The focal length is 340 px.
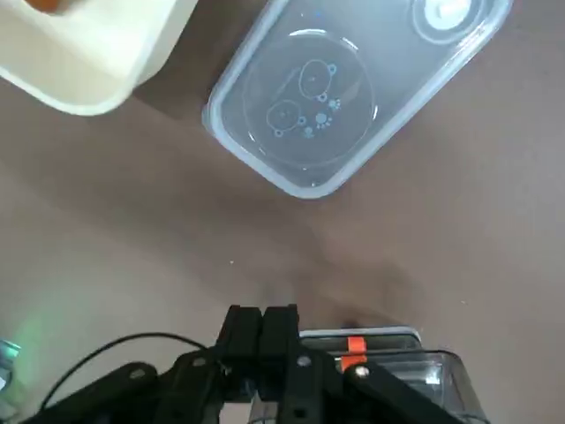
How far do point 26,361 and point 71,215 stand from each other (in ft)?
0.913

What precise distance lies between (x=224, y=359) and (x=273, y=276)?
8.53 inches

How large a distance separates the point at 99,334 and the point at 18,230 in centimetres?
15.1

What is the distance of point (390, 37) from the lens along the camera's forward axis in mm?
209

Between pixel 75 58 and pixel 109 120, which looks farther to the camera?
pixel 109 120

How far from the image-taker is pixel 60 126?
0.858 feet

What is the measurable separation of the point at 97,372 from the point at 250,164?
0.375m

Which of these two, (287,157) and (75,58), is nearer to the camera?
(75,58)

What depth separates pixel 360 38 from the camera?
211mm

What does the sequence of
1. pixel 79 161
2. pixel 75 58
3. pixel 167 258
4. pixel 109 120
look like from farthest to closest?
pixel 167 258
pixel 79 161
pixel 109 120
pixel 75 58

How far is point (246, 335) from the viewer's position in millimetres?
121

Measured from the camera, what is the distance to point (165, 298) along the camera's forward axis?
0.355 m

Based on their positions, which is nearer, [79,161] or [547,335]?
[79,161]

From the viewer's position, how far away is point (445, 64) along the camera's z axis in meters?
0.214

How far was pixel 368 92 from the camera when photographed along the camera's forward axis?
0.228 meters

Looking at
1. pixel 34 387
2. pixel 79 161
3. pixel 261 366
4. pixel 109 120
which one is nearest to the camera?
pixel 261 366

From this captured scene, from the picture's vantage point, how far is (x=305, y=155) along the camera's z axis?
0.256 m

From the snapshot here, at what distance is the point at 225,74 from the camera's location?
22.9cm

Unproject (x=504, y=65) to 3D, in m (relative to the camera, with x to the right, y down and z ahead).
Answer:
(0.137, -0.094, 0.212)

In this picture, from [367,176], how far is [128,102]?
185 mm

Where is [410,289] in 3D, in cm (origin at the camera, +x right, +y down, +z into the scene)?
(11.7, 6.9, 31.8)

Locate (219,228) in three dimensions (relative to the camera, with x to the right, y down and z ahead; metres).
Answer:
(-0.058, 0.011, 0.300)

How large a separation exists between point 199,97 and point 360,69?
111mm
